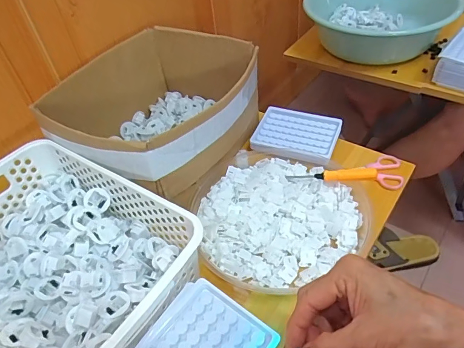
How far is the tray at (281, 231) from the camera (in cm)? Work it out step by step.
Edges: (200, 221), (365, 221)
Real size ≈ 22.7 cm
Apparent size = 365 − 200 = 165 px
Focal length ≈ 380 px
Depth = focal length × real size ÷ apparent size = 380 × 22.7 ÷ 165 = 52.3 cm
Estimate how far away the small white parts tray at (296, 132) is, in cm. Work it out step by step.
Edges: (257, 125), (336, 143)
Real size ≈ 13.3 cm
Apparent size = √((336 − 257)² + (143 − 125)²) = 81 px
Depth = focal length × real size ÷ apparent size = 380 × 13.3 ÷ 81 = 62.4 cm
